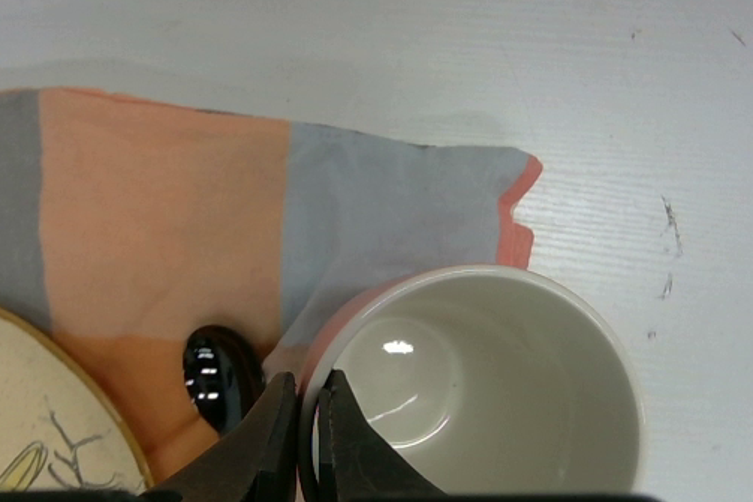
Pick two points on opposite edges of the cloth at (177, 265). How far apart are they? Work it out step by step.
Physical span ≈ 15.3 cm
Endpoints: (150, 464), (199, 111)
Apparent span = √((199 − 150)² + (464 − 111)²) = 356 px
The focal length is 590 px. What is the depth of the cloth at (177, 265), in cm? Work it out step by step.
Depth = focal length × physical span / apparent span = 590 × 15.3 / 356 = 25.4 cm
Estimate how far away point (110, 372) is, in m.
0.259
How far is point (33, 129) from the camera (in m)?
0.237
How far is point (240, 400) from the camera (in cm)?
24.9
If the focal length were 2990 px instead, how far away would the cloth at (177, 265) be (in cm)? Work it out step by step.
Depth = focal length × physical span / apparent span = 2990 × 15.3 / 356 = 128.5 cm
